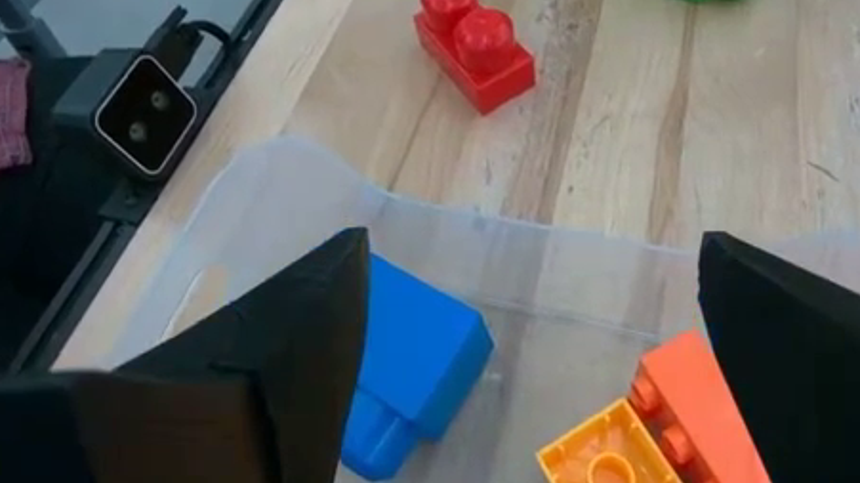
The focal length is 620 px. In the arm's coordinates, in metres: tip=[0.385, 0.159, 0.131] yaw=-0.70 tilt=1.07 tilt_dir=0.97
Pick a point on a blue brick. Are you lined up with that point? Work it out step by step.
Blue brick: at (412, 367)
Going straight down, the gripper lands at: (571, 417)
Gap right in the picture ~ -0.047 m
Gap up in the picture ~ 0.014 m
Picture right, in the arm's axes = (cos(yaw), sin(yaw)) = (cos(-0.70), sin(-0.70)) = (0.765, -0.644)
Picture up, in the arm's axes = (-sin(yaw), cos(yaw)) = (0.644, 0.765)
Move = gap right * picture right + gap up * picture up = -0.047 * (0.765, -0.644) + 0.014 * (0.644, 0.765) = (-0.027, 0.041) m
New position = tip + move = (0.385, 0.159) + (-0.027, 0.041) = (0.358, 0.200) m
Distance to move = sqrt((-0.027)**2 + 0.041**2) = 0.049 m
Lined up (within 0.02 m)? 0.049 >= 0.02, so no
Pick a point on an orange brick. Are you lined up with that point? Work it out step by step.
Orange brick: at (698, 396)
Going straight down, the gripper lands at: (571, 417)
Gap right in the picture ~ 0.036 m
Gap up in the picture ~ 0.002 m
Picture right, in the arm's axes = (cos(yaw), sin(yaw)) = (cos(-0.70), sin(-0.70)) = (0.765, -0.644)
Picture up, in the arm's axes = (-sin(yaw), cos(yaw)) = (0.644, 0.765)
Move = gap right * picture right + gap up * picture up = 0.036 * (0.765, -0.644) + 0.002 * (0.644, 0.765) = (0.029, -0.022) m
New position = tip + move = (0.385, 0.159) + (0.029, -0.022) = (0.414, 0.137) m
Distance to move = sqrt(0.029**2 + (-0.022)**2) = 0.036 m
Lined up (within 0.02 m)? 0.036 >= 0.02, so no
